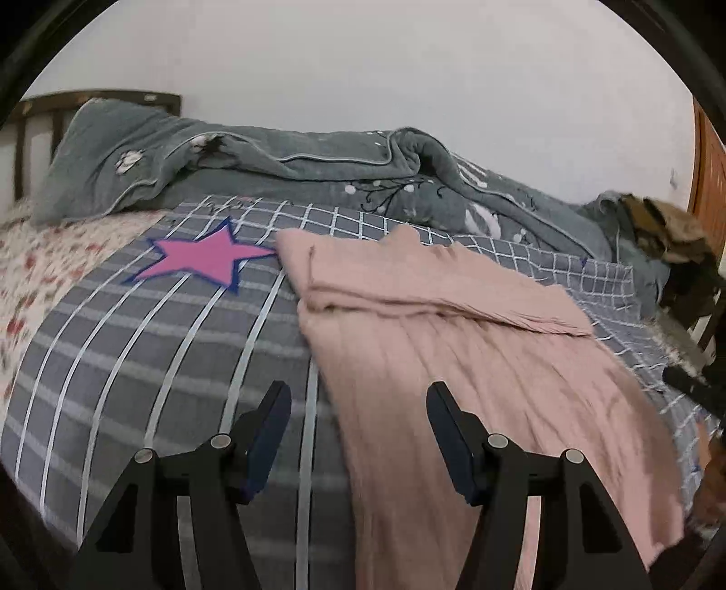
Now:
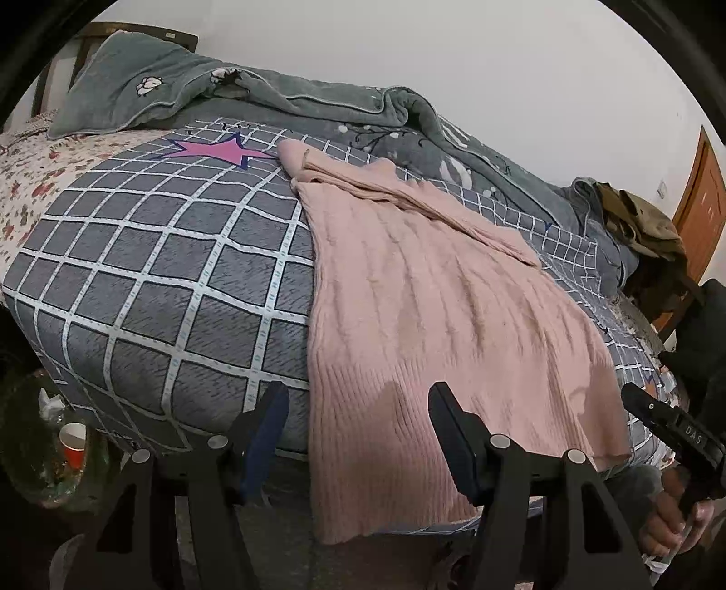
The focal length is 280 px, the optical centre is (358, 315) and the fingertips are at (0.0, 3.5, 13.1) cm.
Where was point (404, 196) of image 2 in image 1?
[445, 304]
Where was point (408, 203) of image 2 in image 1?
[450, 309]
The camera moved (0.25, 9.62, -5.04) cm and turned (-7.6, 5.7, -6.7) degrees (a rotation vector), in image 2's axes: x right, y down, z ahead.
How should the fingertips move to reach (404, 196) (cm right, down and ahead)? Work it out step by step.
Match in image 1: (445, 304)
Lens distortion: too large to triangulate
Estimated depth ≈ 27.9 cm
Right of the camera ≈ 4.9 cm
Down from the camera ≈ -12.8 cm
Offset = (right, down, depth) − fingertips = (4.9, -12.8, 27.9) − (0.0, 3.5, 13.1) = (4.9, -16.3, 14.8) cm
Would the fingertips close on that exact spot? no
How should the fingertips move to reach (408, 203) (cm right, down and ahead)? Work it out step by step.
Match in image 1: (450, 309)
Lens distortion: too large to triangulate
Estimated depth ≈ 28.8 cm
Right of the camera ≈ 5.5 cm
Down from the camera ≈ -12.4 cm
Offset = (right, down, depth) − fingertips = (5.5, -12.4, 28.8) − (0.0, 3.5, 13.1) = (5.5, -15.9, 15.7) cm
Would the fingertips close on that exact spot? no
